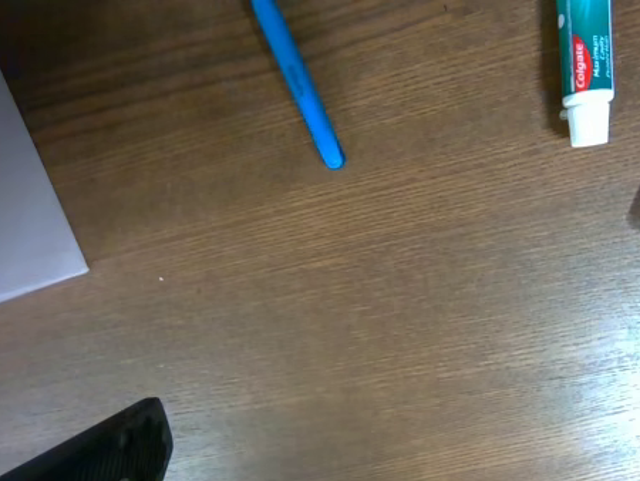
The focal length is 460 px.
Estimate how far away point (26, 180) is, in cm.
24.6
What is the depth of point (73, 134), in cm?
25.6
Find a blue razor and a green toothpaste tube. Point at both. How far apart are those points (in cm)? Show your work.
Blue razor: pixel (303, 91), depth ~ 22.5 cm
Green toothpaste tube: pixel (582, 83), depth ~ 20.5 cm
Gap across the image ~ 12.8 cm
Depth gap = 22.5 - 20.5 = 2.0 cm
Distance = sqrt(gap across the image**2 + depth gap**2) = sqrt(12.8**2 + 2.0**2) = 13.0 cm
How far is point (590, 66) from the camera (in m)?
0.203
